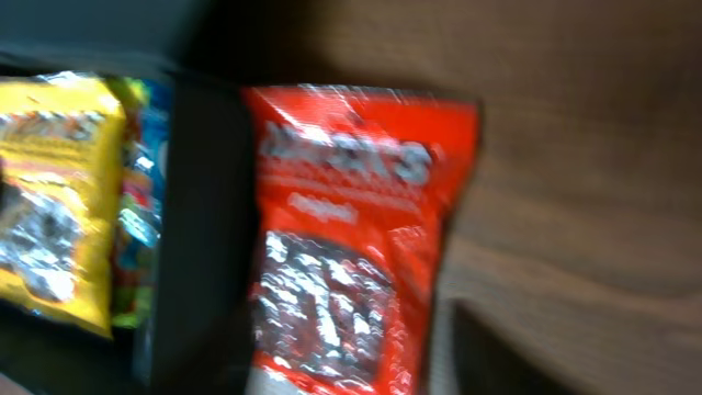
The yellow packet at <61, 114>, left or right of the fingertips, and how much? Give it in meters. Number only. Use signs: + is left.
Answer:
0.18
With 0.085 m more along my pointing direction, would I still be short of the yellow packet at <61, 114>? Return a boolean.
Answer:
True
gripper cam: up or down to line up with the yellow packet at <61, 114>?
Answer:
up
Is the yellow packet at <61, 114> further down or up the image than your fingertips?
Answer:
Up
